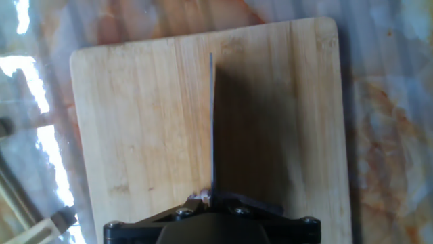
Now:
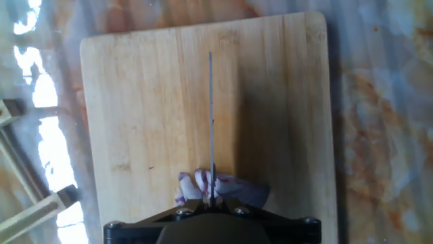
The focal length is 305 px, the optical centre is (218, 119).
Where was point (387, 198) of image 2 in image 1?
[403, 213]
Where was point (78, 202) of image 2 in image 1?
[74, 226]
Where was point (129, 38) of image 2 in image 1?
[123, 49]
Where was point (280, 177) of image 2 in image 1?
[291, 194]
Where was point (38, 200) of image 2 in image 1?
[30, 225]
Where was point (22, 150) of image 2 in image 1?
[11, 171]
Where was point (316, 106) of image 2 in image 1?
[328, 118]
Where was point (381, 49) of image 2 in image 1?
[395, 54]
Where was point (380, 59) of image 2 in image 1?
[394, 66]
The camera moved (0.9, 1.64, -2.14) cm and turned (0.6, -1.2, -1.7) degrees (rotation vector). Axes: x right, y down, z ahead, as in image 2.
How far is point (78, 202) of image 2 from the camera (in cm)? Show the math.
Same point in image 1: (74, 226)
Lens distortion: small
Without the rotation = (74, 226) rotated by (-0.6, 1.2, 1.7) degrees = (78, 224)
Disparity in y = 224 - 202 = 22 px
Pixels from centre = 224 - 119 = 105 px
Depth = (focal length * move down - pixels from centre * move ahead) / disparity = (305 * 1.64 - 105 * (-2.14)) / 22 = (500.2 - (-224.7)) / 22 = 724.9 / 22 = 32.9 cm
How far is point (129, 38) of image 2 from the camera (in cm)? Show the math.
Same point in image 1: (123, 49)
Lens distortion: small
Without the rotation = (123, 49) rotated by (-0.6, 1.2, 1.7) degrees = (132, 50)
Disparity in y = 50 - 38 = 12 px
Pixels from centre = 50 - 119 = -69 px
Depth = (focal length * move down - pixels from centre * move ahead) / disparity = (305 * 1.64 - (-69) * (-2.14)) / 12 = (500.2 - 147.66) / 12 = 352.54 / 12 = 29.4 cm
